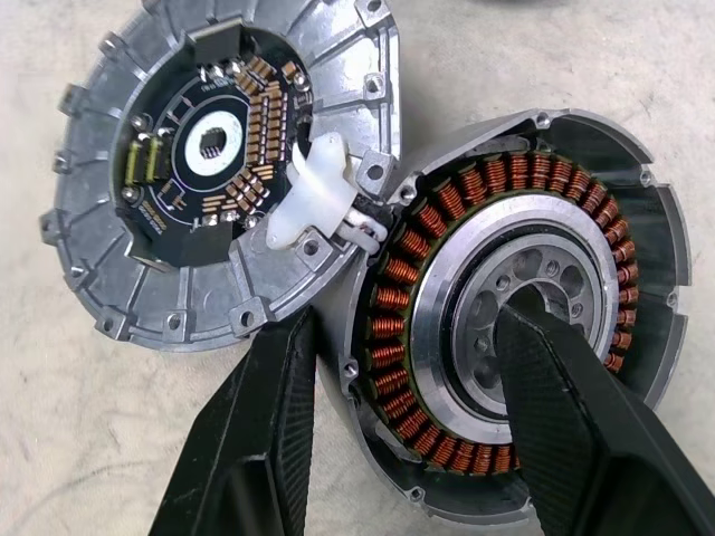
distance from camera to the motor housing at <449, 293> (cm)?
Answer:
9 cm
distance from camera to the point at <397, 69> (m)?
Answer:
0.09 m
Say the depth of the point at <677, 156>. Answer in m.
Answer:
0.13 m
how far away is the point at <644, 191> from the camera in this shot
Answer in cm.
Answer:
11 cm
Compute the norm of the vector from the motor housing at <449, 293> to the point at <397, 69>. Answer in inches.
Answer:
2 in
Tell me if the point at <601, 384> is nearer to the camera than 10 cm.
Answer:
yes
